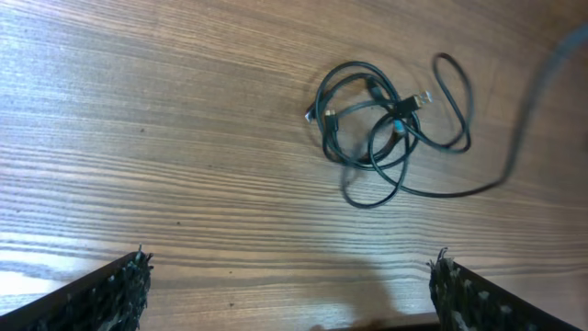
Seen from the camera, the small connector near column 413, row 102 lies at a depth of 15.6 inches.
